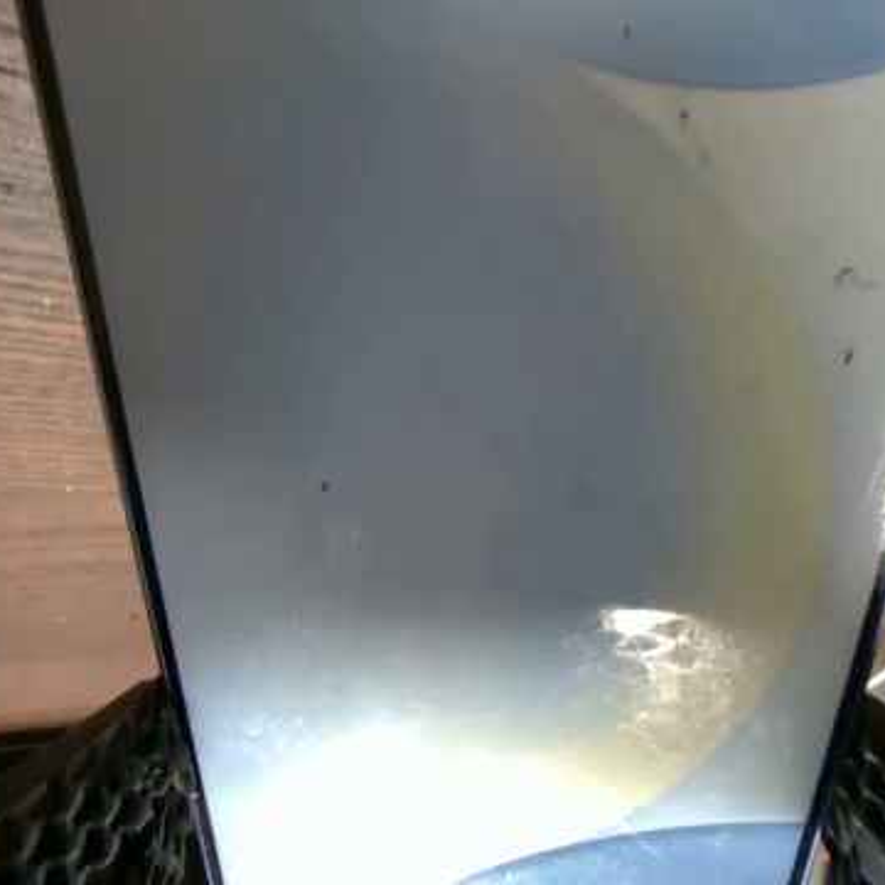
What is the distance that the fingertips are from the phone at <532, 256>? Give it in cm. 5.8 cm.
